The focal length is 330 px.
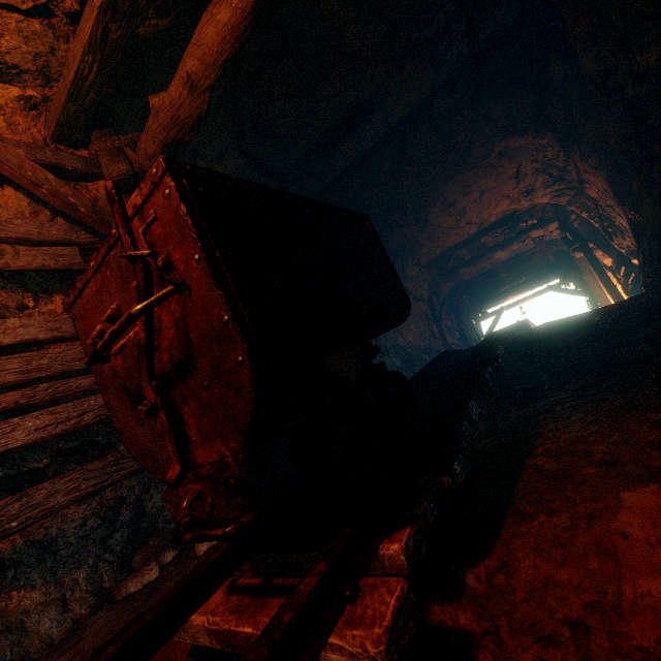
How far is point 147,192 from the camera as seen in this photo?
3.55ft

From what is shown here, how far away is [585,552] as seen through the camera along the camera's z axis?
3.50ft

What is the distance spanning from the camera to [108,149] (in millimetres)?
3418

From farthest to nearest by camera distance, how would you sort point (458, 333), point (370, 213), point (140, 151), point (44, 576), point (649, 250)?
1. point (458, 333)
2. point (370, 213)
3. point (649, 250)
4. point (140, 151)
5. point (44, 576)

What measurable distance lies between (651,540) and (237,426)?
4.14 ft

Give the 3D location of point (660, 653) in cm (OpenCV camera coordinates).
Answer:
(74, 73, 75)

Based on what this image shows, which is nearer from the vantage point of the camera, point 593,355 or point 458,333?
point 593,355

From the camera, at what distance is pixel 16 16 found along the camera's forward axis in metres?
2.60

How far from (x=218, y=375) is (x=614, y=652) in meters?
1.24

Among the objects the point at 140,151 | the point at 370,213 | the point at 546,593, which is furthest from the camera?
the point at 370,213

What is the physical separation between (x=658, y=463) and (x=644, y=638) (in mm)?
623

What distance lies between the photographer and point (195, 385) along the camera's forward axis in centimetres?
113

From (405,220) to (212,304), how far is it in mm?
8383

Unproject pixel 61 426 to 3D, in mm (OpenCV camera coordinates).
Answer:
(-2170, 771, 2666)

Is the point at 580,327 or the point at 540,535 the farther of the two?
the point at 580,327

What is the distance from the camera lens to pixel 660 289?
3.86m

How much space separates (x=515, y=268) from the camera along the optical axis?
38.0ft

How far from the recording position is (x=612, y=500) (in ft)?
3.74

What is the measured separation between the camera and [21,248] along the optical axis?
9.70 feet

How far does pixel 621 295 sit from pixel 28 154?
35.3 ft

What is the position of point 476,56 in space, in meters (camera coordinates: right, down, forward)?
(2.54, -4.77, 5.75)

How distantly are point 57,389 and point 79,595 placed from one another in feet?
5.28
